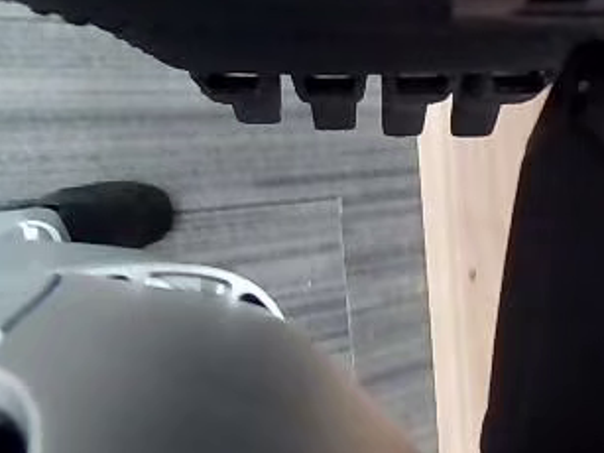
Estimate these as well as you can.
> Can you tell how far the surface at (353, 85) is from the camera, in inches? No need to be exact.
4in
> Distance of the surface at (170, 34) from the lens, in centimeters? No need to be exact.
7cm
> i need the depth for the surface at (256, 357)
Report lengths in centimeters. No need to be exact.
8cm
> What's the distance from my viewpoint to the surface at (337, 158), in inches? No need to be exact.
27in
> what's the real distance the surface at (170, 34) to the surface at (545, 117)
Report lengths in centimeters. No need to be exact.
4cm
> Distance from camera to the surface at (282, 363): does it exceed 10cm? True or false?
false
